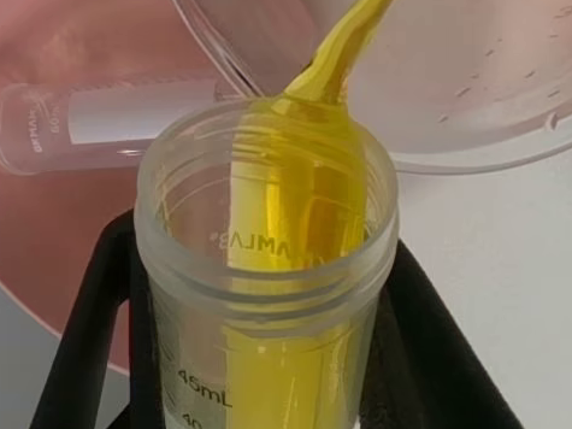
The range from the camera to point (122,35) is 10 inches.
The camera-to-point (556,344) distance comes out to 10 inches.
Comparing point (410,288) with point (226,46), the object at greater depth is point (226,46).
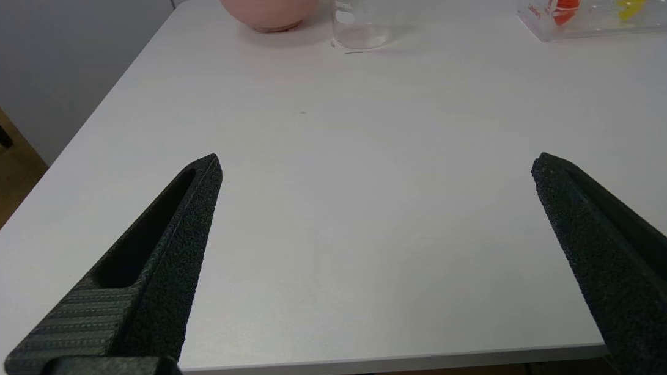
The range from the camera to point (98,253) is 11 inches.
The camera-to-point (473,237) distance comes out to 10 inches.
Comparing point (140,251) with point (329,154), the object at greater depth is point (329,154).
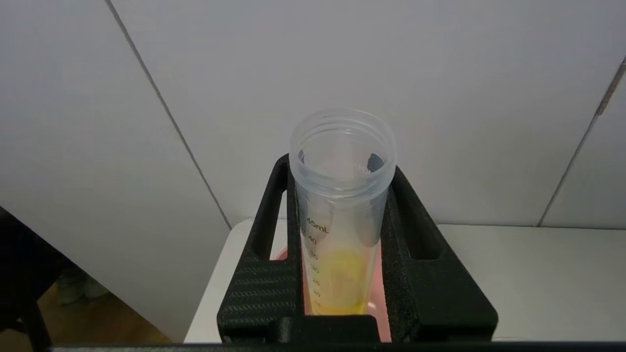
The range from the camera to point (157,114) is 13 inches.
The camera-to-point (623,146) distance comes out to 11 inches.
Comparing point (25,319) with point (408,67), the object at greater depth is point (25,319).
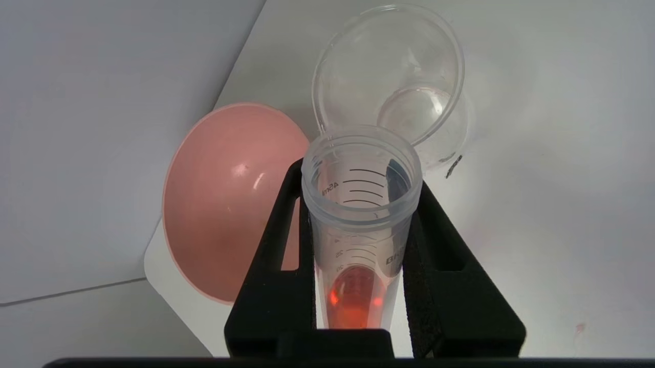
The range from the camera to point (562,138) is 9 inches.
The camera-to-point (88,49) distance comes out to 10 inches.
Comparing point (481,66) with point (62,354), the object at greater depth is point (62,354).
